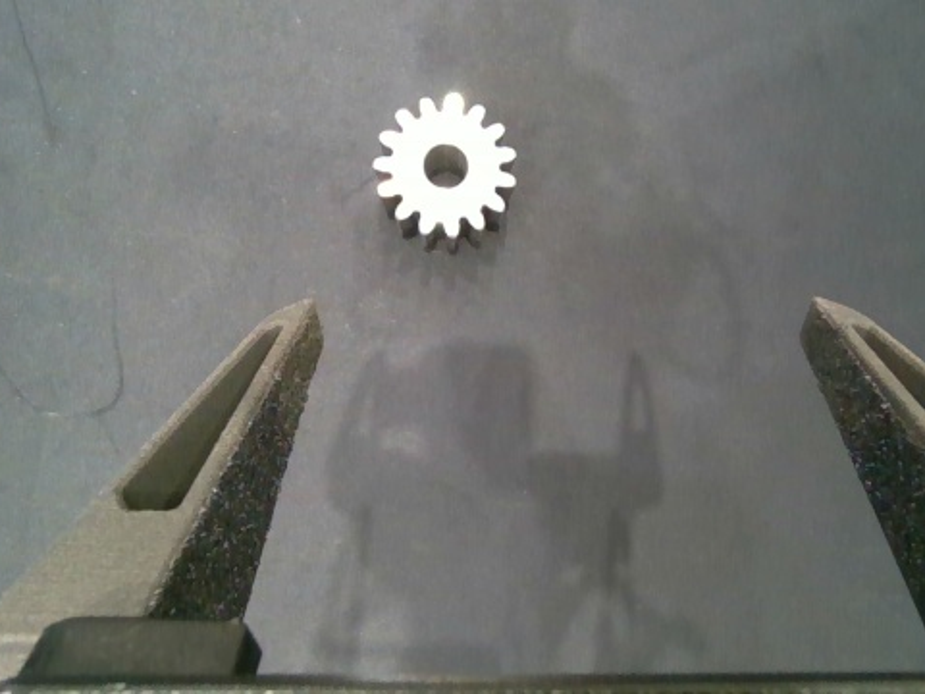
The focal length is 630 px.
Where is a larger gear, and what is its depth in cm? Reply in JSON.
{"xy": [459, 201], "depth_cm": 22.2}
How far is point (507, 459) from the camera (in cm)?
25.1
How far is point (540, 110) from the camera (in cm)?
25.3
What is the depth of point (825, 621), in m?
0.263
